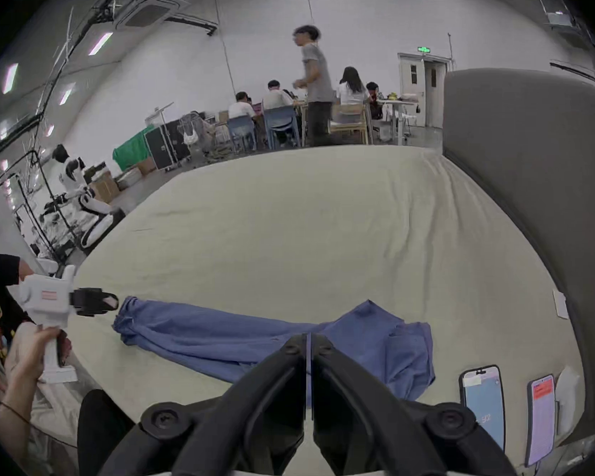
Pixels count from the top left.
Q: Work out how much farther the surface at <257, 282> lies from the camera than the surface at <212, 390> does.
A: The range offset of the surface at <257, 282> beyond the surface at <212, 390> is 172 millimetres.
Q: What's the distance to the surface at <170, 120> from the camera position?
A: From the viewpoint of this photo, the surface at <170, 120> is 5712 millimetres away.
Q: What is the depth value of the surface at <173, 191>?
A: Judging by eye, the surface at <173, 191> is 1143 millimetres from the camera.
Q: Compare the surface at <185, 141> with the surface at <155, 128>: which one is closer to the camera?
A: Of the surface at <185, 141> and the surface at <155, 128>, the one in front from the camera's view is the surface at <185, 141>.
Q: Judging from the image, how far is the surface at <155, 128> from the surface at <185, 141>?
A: The vector from the surface at <155, 128> to the surface at <185, 141> has a length of 1989 millimetres.
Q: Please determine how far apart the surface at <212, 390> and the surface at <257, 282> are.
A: The real-world distance between the surface at <212, 390> and the surface at <257, 282> is approximately 234 millimetres.
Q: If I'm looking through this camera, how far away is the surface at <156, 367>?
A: The surface at <156, 367> sits 285 millimetres from the camera.
